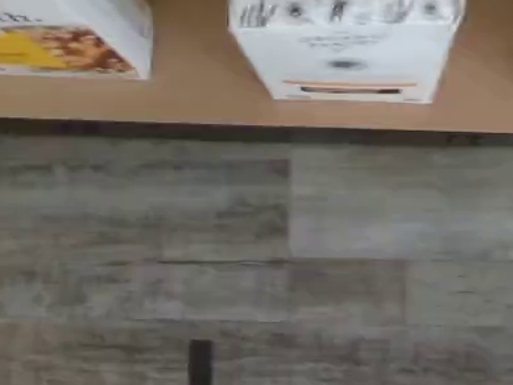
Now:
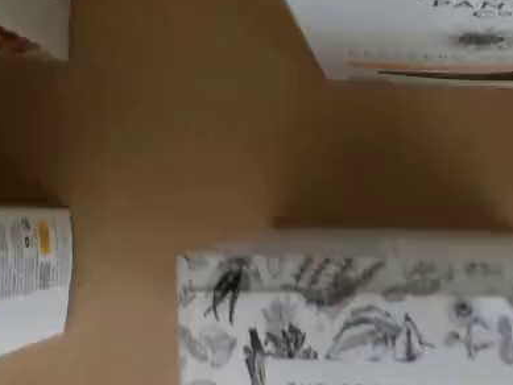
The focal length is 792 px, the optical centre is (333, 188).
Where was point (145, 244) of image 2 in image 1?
[198, 27]
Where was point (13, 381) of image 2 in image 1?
[116, 109]
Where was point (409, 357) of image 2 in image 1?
out of view
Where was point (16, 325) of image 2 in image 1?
[128, 42]
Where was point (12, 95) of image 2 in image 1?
out of view
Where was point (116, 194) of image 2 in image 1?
out of view
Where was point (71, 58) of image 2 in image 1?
out of view
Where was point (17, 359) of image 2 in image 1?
[119, 96]
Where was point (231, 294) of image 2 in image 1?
out of view
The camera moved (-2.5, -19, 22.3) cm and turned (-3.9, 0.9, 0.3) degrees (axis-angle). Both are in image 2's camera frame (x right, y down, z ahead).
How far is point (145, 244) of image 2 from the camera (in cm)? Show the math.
Match in image 1: (198, 27)
Lens distortion: small
Without the rotation = (198, 27) rotated by (3.9, -0.9, -0.3) degrees = (182, -30)
Disparity in y = -30 - 244 = -274 px
Pixels from centre = -30 - 188 = -218 px
Depth = (focal length × move down - pixels from centre × move ahead) / disparity = (792 × (-19) - (-218) × 22.3) / (-274) = (-15048 - (-4861.4)) / (-274) = -10186.6 / (-274) = 37.2 cm
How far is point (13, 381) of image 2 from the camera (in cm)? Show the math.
Match in image 1: (116, 109)
Lens distortion: small
Without the rotation = (116, 109) rotated by (3.9, -0.9, -0.3) degrees = (100, 55)
Disparity in y = 55 - 381 = -326 px
Pixels from centre = 55 - 188 = -133 px
Depth = (focal length × move down - pixels from centre × move ahead) / disparity = (792 × (-19) - (-133) × 22.3) / (-326) = (-15048 - (-2965.9)) / (-326) = -12082.1 / (-326) = 37.1 cm
